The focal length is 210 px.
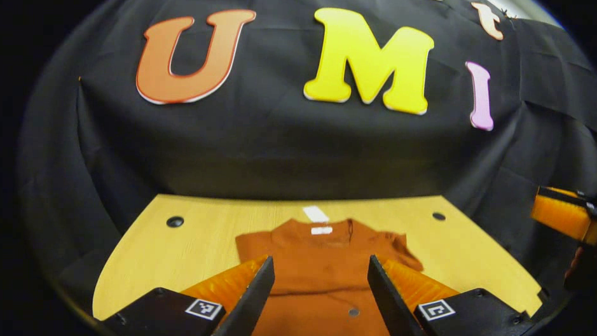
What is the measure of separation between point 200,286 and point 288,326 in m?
0.259

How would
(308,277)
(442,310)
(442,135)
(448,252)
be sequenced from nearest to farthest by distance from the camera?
(442,310) < (308,277) < (448,252) < (442,135)

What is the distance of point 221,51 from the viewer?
1.255ft

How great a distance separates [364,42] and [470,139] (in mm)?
531

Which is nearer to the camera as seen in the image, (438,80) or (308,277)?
(308,277)

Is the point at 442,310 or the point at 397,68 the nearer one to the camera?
the point at 442,310

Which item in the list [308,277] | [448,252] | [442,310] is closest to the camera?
[442,310]

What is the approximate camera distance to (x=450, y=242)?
453 millimetres

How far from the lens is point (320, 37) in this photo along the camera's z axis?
38.6cm

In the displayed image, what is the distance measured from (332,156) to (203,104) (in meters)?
0.360

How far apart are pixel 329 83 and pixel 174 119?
1.287 feet

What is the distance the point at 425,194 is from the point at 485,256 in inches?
14.11

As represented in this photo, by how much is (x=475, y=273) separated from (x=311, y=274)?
45.4cm

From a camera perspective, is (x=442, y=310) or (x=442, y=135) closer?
(x=442, y=310)

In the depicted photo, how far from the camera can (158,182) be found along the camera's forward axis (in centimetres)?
52.8

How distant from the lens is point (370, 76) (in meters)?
0.430

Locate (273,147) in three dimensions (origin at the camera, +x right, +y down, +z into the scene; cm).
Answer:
(-6.2, -5.8, 49.7)

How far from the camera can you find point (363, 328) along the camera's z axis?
22.2 cm

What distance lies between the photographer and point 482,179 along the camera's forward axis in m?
0.633

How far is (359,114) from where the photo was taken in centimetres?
47.3

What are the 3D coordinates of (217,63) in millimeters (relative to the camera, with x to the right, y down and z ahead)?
(-199, -275, 393)

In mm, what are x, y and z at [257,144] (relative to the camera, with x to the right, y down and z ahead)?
(-100, -66, 489)

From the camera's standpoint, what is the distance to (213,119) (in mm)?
450
